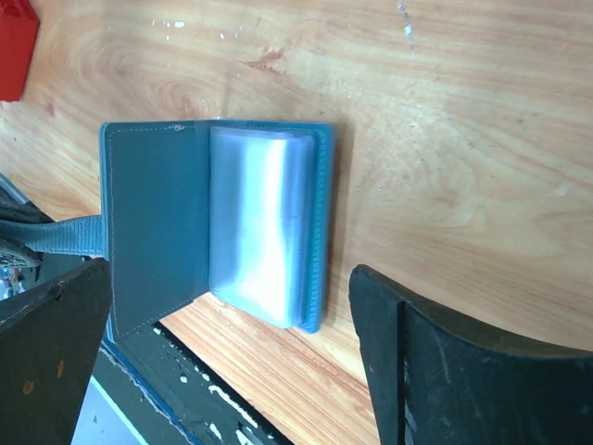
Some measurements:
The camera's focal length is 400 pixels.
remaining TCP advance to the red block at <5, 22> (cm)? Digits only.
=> 27.1
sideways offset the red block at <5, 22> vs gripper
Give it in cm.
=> 20.6 left
